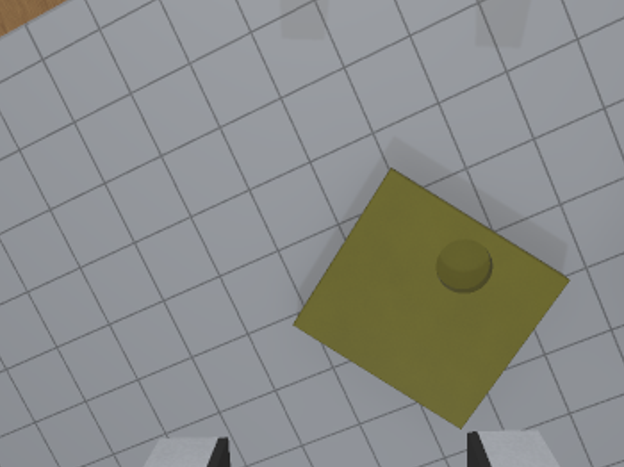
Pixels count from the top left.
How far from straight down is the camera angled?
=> Approx. 13 deg
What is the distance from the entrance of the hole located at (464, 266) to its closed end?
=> Approx. 0.6 centimetres
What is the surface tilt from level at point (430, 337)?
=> Approx. 0 deg
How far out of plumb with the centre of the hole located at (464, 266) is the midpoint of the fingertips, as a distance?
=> Approx. 4.6 centimetres
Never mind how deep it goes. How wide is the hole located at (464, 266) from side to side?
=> Approx. 2.1 centimetres
